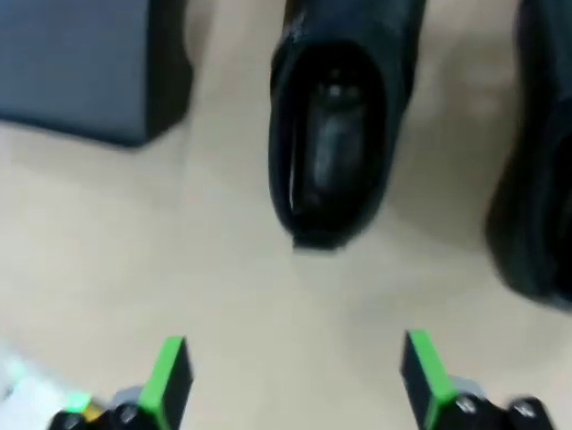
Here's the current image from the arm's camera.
- the spot at x=160, y=128 observed depth: 10 in
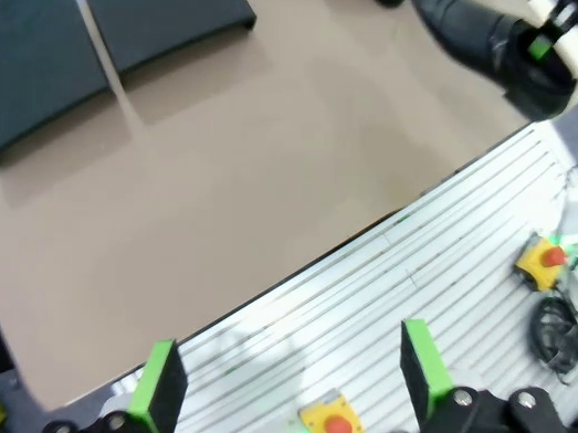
- the spot at x=389, y=95 observed depth: 24 in
